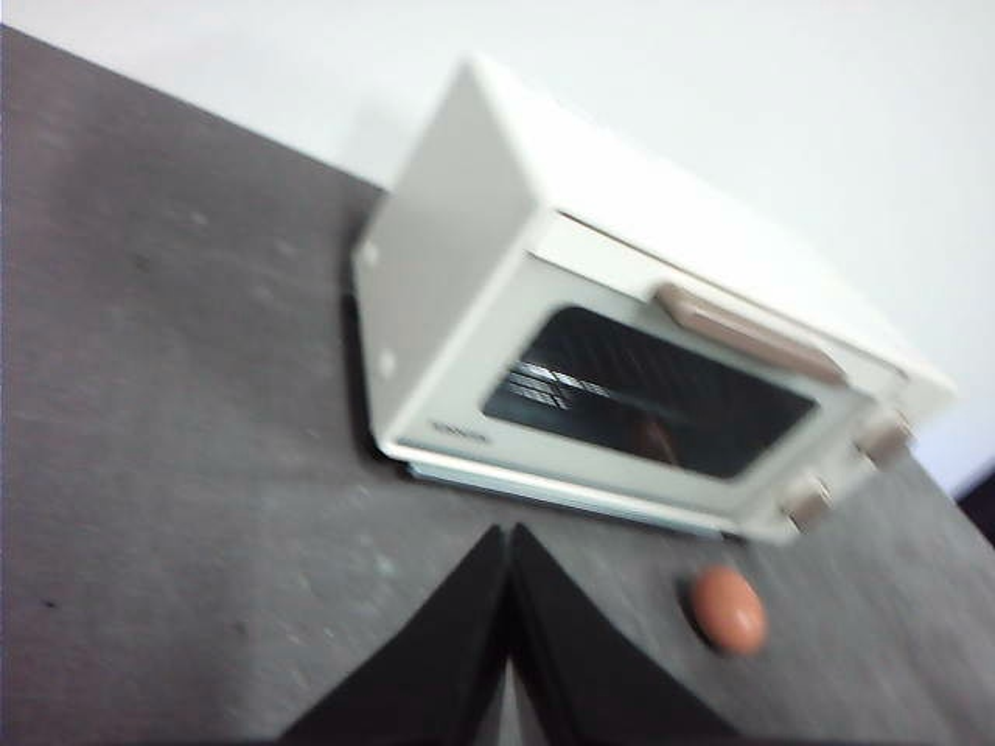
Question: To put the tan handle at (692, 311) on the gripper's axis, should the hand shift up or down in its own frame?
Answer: It's down in the gripper's frame.

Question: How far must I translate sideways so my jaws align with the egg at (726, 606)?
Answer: Maybe 14.5 cm right.

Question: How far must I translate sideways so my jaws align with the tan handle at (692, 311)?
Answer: Maybe 8.8 cm right.

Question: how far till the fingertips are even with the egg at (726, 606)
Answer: I'd say 28.5 cm.

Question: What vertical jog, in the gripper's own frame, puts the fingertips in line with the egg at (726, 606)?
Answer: Should be 24.2 cm down.

